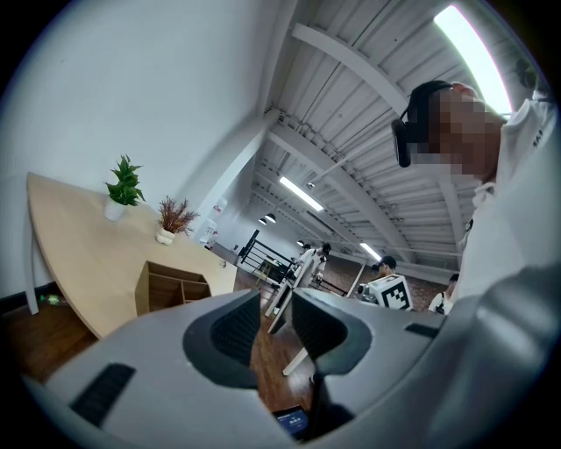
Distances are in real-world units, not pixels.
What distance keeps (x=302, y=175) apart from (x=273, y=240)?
250.1 centimetres

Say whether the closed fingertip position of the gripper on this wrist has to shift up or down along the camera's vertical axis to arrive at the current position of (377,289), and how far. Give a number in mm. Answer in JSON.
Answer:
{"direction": "down", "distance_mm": 67}

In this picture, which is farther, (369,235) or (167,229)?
(369,235)

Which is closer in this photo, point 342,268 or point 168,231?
point 168,231

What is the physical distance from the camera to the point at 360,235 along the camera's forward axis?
4.20 metres

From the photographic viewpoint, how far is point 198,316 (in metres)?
0.06

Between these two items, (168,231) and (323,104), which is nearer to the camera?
(168,231)

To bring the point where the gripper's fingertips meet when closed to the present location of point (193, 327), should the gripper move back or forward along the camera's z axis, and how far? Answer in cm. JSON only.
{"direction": "back", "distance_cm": 5.8}

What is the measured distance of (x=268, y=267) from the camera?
3.56 meters

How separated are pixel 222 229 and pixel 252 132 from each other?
138.86 inches

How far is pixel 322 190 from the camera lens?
3.37m

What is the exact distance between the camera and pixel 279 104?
171.7 centimetres

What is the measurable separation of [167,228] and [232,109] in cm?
141.3

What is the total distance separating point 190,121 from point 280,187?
3.24 m

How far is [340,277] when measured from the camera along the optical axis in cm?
463.9

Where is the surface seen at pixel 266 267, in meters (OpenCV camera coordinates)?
(-0.334, 1.193, 3.561)

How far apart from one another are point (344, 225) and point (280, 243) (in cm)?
234.2

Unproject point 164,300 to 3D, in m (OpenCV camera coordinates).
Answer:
(-0.322, 0.217, 0.276)

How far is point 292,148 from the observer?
205.4cm

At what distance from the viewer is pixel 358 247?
4340 millimetres

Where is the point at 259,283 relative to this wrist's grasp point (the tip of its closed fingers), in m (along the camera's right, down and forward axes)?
(-0.486, 1.518, 3.186)

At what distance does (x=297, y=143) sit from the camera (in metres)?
2.04

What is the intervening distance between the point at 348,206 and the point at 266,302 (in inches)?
120.25

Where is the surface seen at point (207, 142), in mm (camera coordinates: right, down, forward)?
(-772, -892, 1216)

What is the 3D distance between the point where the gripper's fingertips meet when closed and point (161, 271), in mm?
397

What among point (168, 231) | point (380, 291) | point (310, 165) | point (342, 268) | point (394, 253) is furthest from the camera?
point (342, 268)

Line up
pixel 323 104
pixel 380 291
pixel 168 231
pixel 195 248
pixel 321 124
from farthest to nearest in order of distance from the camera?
pixel 321 124 → pixel 323 104 → pixel 195 248 → pixel 168 231 → pixel 380 291
